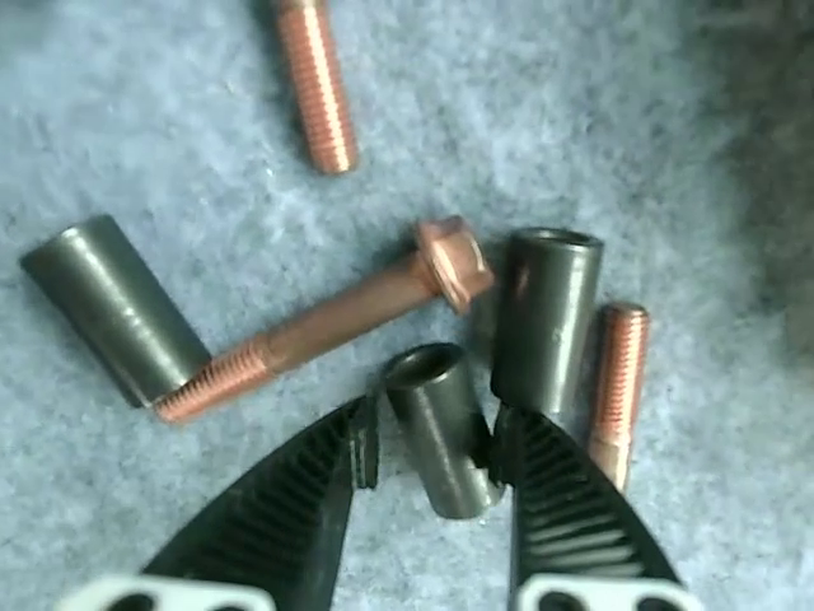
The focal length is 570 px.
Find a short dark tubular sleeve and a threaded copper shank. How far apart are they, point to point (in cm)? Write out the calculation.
Short dark tubular sleeve: at (443, 427), depth ≈ 11.4 cm
Threaded copper shank: at (614, 388), depth ≈ 12.3 cm
Gap in the image plane ≈ 3.7 cm
Depth gap = 12.3 − 11.4 = 0.9 cm
Total distance = √(gap in the image plane² + depth gap²) = √(3.7² + 0.9²) = 3.8 cm
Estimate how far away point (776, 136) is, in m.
0.114
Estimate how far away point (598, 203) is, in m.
0.116
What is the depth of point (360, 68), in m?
0.106
